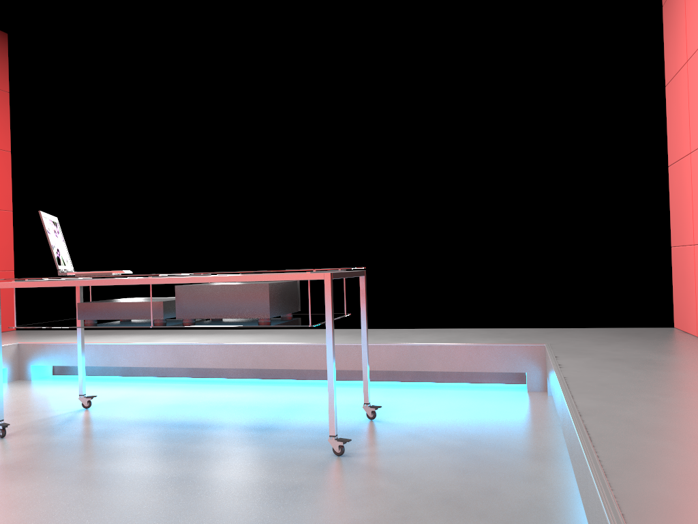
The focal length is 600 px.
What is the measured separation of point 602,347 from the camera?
119 inches

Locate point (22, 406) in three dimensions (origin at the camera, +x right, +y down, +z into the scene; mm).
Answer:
(-1758, 777, 3258)

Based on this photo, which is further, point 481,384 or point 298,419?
point 481,384

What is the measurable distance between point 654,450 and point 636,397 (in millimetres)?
575

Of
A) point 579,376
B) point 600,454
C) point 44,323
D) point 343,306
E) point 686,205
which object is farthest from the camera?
point 343,306

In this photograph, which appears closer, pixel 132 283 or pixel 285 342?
pixel 132 283

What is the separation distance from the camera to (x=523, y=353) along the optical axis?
3.22 meters

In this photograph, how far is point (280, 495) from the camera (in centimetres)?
186

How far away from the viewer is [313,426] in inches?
105

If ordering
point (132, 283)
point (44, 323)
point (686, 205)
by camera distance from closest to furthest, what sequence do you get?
point (132, 283)
point (44, 323)
point (686, 205)

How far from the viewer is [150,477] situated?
206 centimetres

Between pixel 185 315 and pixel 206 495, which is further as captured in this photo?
pixel 185 315

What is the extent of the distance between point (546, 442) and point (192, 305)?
4.99ft

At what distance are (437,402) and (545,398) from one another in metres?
0.54

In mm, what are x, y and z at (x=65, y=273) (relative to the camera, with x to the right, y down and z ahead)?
(-1219, 48, 2595)

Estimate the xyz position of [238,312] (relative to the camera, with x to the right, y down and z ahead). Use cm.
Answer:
(-46, 21, 249)

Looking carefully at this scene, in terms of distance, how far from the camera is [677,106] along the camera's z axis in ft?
11.5

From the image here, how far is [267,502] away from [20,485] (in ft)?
2.90

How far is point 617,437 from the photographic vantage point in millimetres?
1498

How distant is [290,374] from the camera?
3.79 m

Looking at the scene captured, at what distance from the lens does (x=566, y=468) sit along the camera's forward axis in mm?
2014

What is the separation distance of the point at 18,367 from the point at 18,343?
0.16m

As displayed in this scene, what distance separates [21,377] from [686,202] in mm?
4315
